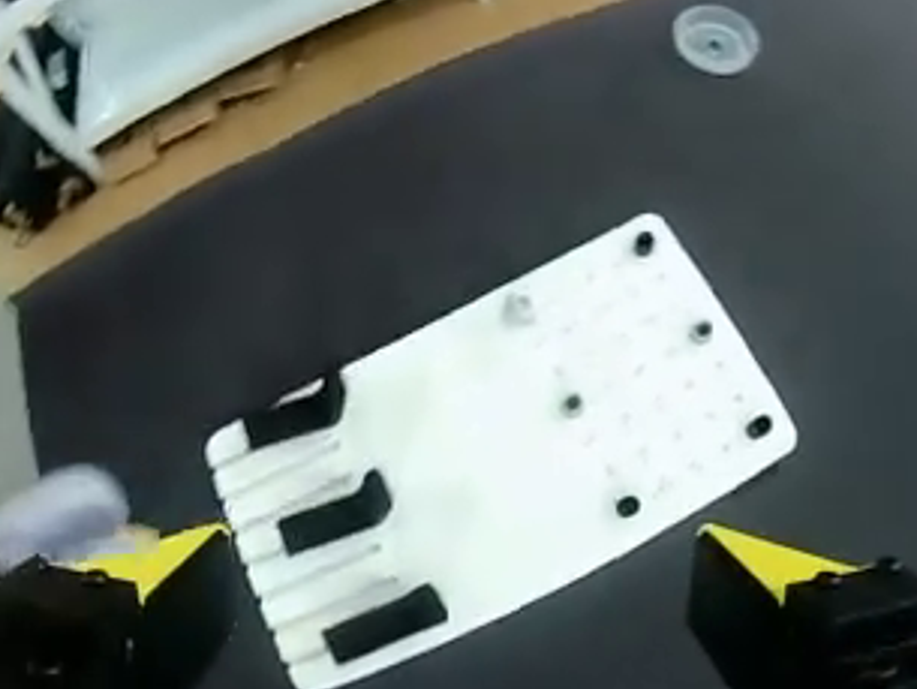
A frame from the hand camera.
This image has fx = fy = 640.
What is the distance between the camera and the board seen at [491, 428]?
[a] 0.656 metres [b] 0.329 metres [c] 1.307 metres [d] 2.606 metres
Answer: b
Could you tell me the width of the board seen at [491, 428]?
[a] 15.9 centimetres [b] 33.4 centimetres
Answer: a
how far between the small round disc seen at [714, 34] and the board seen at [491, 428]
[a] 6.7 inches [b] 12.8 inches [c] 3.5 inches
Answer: b
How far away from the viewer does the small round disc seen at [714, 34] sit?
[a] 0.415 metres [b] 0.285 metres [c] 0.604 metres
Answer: a
